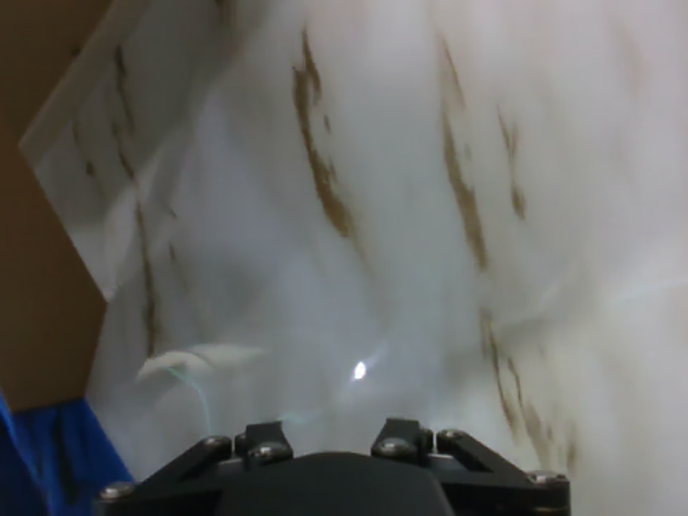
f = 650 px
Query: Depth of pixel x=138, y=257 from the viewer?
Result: about 16.1in
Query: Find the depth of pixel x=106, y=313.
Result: about 16.7in
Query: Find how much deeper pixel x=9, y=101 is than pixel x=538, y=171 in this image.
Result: about 4.4in
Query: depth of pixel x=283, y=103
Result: about 14.0in
